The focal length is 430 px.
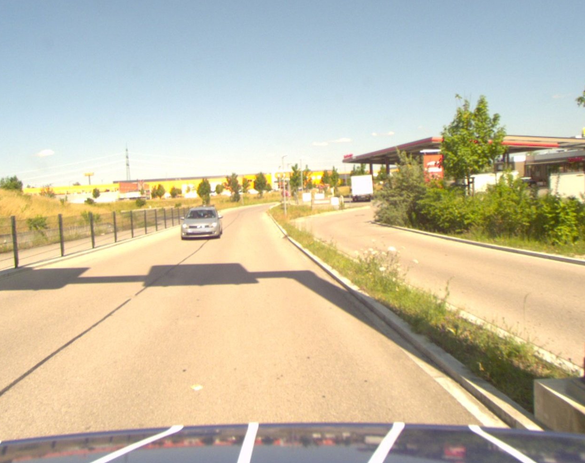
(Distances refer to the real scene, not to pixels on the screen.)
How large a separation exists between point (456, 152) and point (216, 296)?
12785mm

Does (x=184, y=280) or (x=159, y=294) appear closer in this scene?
(x=159, y=294)

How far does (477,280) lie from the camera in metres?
8.69

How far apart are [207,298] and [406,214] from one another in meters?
14.2

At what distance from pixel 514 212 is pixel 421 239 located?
3711 mm

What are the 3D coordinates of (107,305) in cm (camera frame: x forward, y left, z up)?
(730, 326, -128)

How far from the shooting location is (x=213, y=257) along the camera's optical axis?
44.2 feet

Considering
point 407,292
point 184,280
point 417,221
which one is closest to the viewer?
point 407,292

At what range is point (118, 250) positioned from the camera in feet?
53.5

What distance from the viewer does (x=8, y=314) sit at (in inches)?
263

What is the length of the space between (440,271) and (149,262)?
8.01m

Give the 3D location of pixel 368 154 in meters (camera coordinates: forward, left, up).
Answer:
(60.95, -10.12, 10.84)

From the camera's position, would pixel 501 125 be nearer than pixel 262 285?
No

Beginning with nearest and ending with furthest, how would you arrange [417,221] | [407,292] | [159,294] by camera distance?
[407,292]
[159,294]
[417,221]

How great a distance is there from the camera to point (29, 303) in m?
7.48

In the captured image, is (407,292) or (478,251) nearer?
(407,292)

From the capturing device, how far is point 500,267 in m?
9.76

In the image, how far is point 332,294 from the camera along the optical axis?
7995mm

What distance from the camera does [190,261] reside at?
41.4ft

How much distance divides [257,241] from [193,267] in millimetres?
7340

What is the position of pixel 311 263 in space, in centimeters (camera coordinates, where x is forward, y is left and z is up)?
(1194, -44, -87)

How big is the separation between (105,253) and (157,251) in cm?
185

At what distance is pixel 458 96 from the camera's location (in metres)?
17.5
